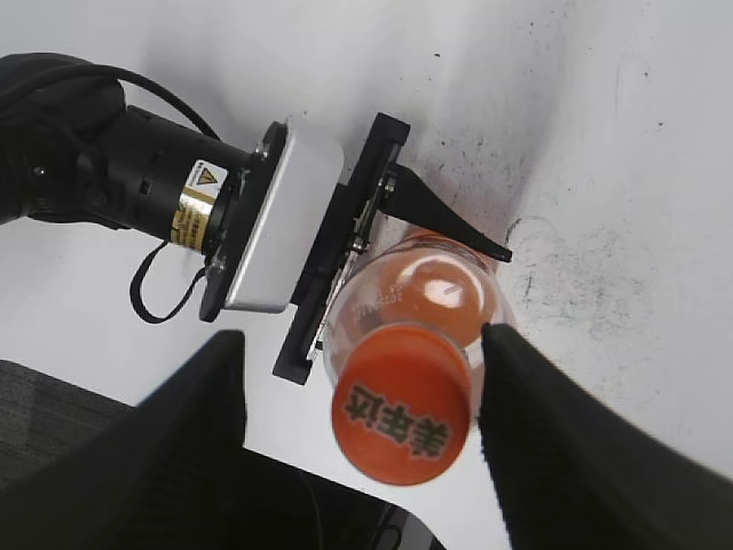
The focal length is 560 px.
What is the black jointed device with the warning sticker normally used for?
Gripping and moving objects
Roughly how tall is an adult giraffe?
About 5 metres
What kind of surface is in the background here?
It is a plain, pale surface with some dark smudges and specks on it.
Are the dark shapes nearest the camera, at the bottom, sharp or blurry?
Blurry and out of focus
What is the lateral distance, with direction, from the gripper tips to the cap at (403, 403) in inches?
From here, 0.3 in right.
